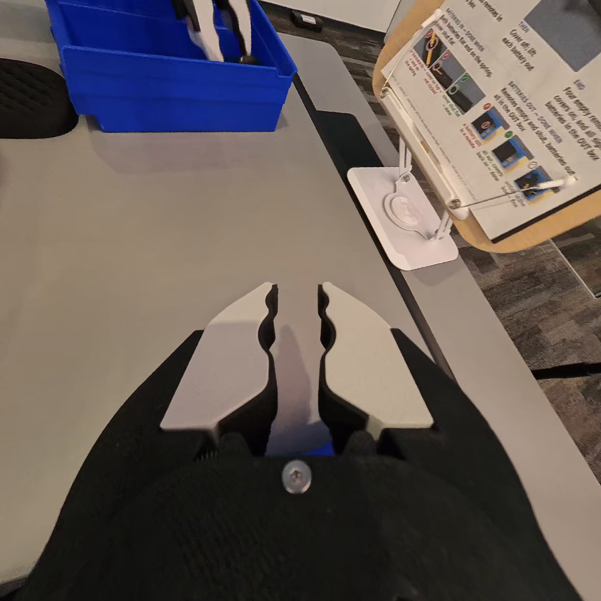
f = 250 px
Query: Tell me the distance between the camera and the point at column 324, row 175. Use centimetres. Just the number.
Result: 45.6
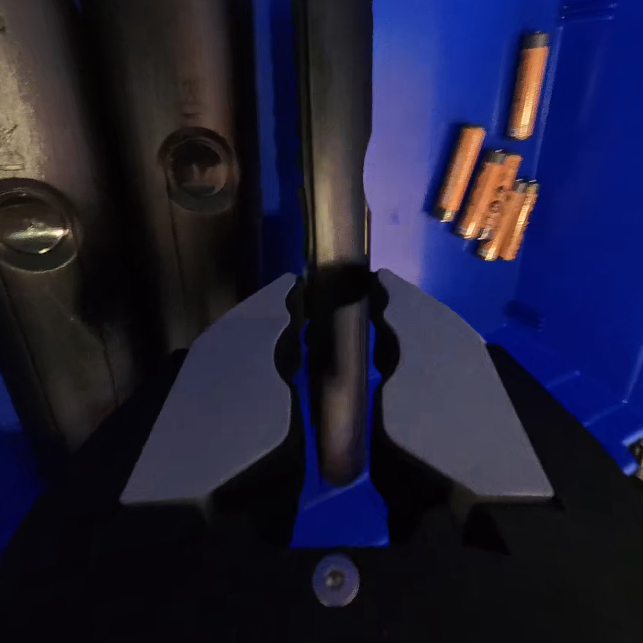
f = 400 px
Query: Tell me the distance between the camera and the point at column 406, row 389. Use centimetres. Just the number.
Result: 8.4
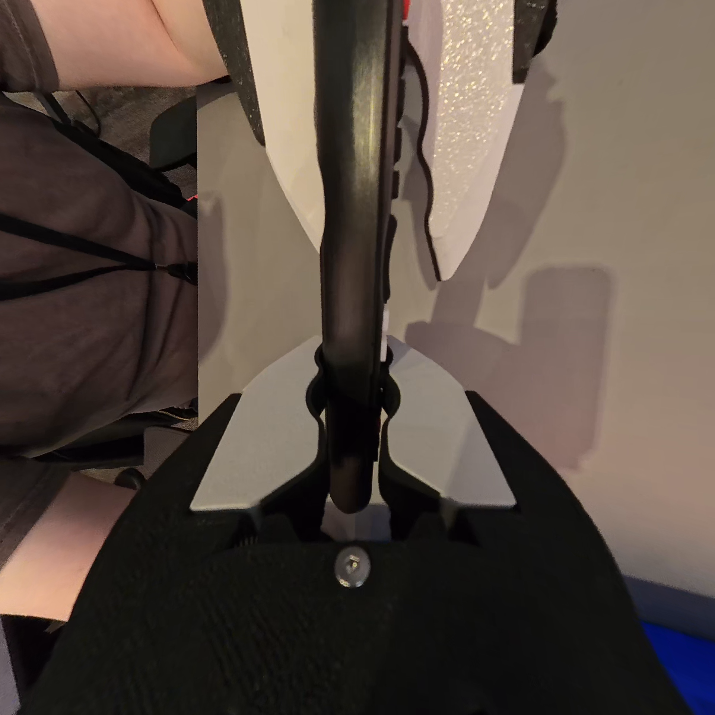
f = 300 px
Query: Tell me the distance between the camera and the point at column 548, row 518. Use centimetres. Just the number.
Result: 6.1
